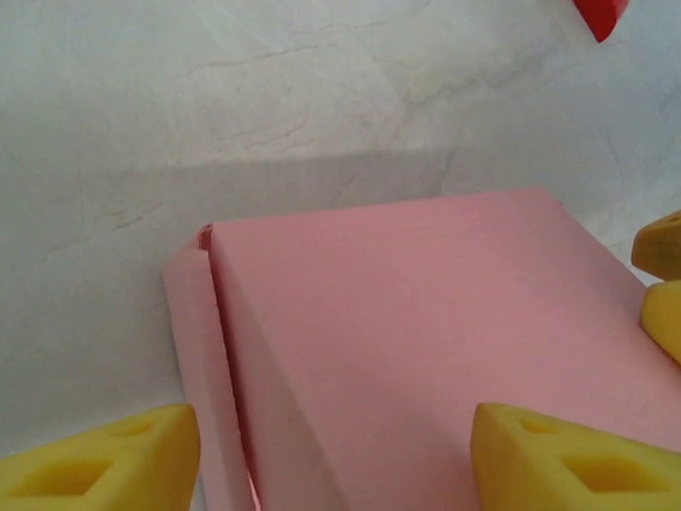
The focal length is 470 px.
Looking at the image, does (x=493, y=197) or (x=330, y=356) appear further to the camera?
(x=493, y=197)

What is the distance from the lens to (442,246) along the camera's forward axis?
14.6cm

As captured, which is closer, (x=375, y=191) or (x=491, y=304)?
(x=491, y=304)

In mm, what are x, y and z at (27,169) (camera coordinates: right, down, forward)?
(-91, -25, 134)

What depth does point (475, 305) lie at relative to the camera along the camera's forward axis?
0.133m

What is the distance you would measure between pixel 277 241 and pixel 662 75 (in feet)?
1.255

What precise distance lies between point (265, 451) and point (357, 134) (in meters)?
0.134

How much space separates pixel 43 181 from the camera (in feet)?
0.446

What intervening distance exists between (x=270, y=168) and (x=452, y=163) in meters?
0.096

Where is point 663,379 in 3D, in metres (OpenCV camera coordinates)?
(0.093, 0.035, 0.137)

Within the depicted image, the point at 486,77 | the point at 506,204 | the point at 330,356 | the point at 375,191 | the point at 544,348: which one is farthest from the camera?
the point at 486,77

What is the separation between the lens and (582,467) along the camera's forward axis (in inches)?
2.81

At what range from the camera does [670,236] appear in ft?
0.605

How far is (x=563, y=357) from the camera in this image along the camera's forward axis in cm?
13.0

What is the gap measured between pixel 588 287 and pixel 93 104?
0.170m

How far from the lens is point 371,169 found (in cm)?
20.1

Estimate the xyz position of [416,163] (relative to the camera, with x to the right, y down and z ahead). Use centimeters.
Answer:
(3.4, -4.2, 21.5)

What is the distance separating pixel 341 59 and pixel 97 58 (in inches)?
3.81

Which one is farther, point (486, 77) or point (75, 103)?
point (486, 77)

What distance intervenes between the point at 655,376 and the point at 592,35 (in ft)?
0.883

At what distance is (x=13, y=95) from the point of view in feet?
0.442

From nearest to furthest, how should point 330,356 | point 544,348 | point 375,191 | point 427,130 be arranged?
1. point 330,356
2. point 544,348
3. point 375,191
4. point 427,130

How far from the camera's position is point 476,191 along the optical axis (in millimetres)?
234
